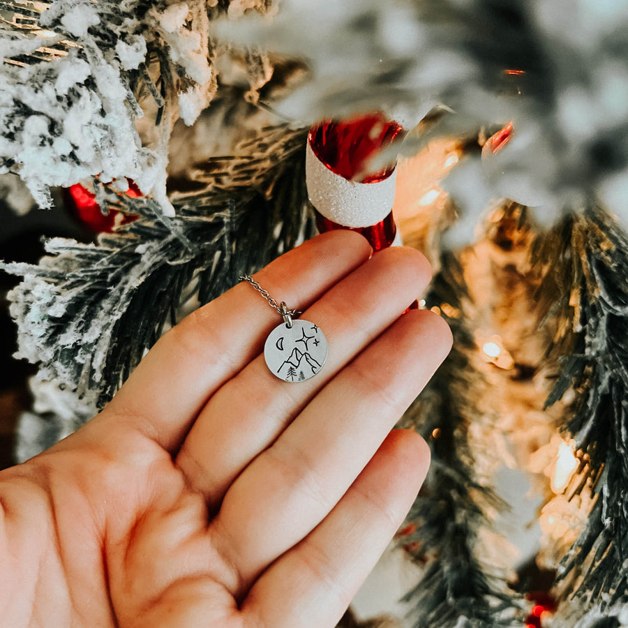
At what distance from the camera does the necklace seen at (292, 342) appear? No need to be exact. About 20 cm.
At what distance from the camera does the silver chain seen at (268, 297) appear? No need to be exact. About 21 cm.
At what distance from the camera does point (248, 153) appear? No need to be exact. About 22 cm.
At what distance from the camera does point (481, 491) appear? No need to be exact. About 22 cm.
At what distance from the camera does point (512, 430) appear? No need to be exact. About 22 cm.
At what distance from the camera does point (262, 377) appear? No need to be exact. About 20 cm.
